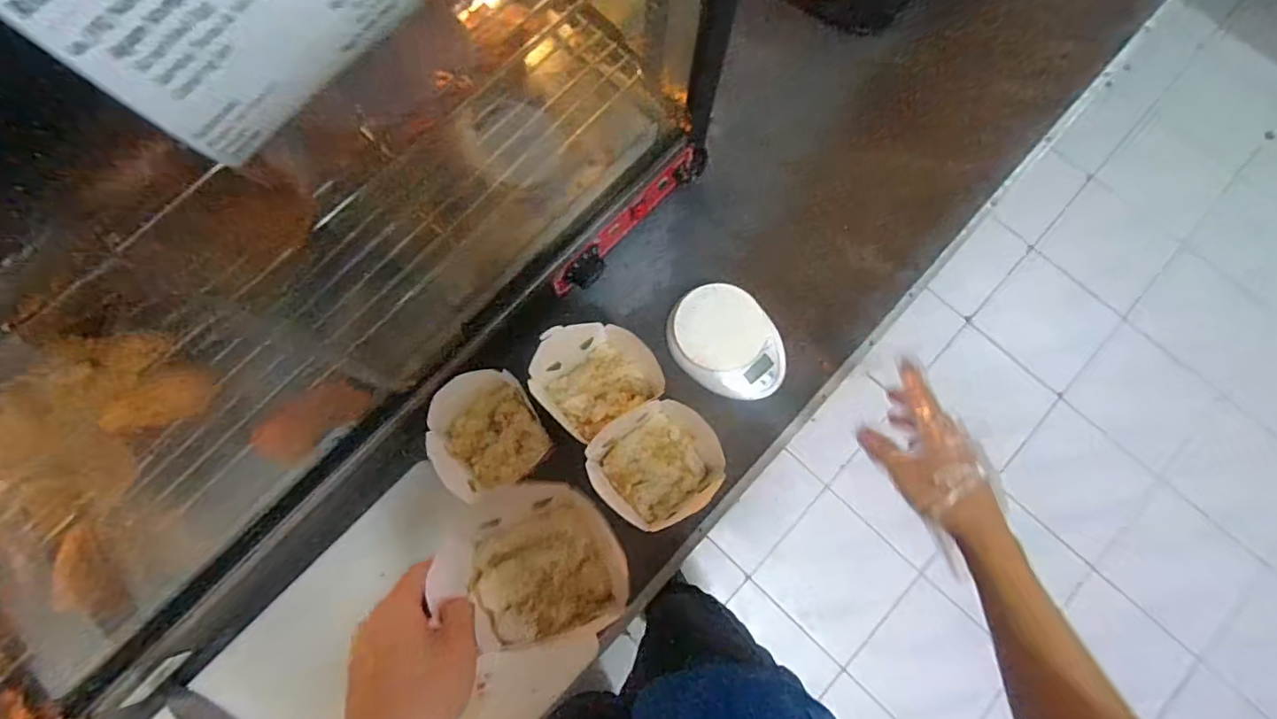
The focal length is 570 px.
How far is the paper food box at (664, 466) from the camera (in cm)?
62.9
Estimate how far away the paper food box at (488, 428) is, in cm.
63.9
